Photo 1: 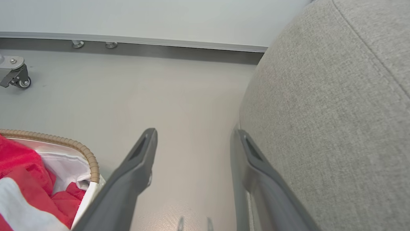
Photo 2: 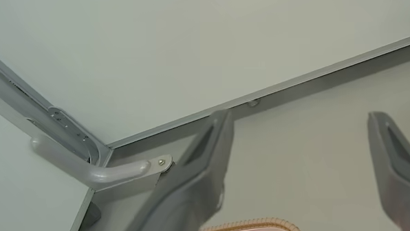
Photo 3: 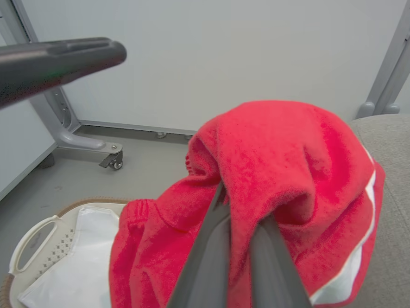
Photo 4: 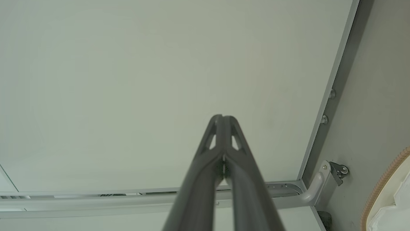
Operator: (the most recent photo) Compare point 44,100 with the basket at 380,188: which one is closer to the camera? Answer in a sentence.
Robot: Weighing point 44,100 against the basket at 380,188 for camera distance, the nearer is the basket at 380,188.
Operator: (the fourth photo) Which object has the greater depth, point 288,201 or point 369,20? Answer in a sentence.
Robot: Between point 288,201 and point 369,20, the object deeper in the scene is point 288,201.
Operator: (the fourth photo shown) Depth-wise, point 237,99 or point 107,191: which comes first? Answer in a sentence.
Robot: Of point 237,99 and point 107,191, the shallower in depth is point 237,99.
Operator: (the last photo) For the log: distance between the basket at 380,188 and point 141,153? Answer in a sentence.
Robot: Going straight from the basket at 380,188 to point 141,153 covers 27.4 inches.
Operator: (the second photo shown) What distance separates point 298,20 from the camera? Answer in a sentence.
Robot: The z-distance from the camera to point 298,20 is 24.7 inches.
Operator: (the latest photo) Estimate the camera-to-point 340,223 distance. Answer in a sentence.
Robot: Measured from the camera, point 340,223 is 29.8 inches away.
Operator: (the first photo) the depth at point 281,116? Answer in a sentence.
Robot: The camera sees point 281,116 at a depth of 8.0 inches.
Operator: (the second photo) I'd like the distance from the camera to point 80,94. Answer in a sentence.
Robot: Relative to the camera, point 80,94 sits at a depth of 33.3 inches.
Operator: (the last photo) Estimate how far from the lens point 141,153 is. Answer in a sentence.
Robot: The distance between the lens and point 141,153 is 31.6 inches.
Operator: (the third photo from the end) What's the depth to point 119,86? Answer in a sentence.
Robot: Measured from the camera, point 119,86 is 32.1 inches away.
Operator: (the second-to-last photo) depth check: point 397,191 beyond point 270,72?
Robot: No.
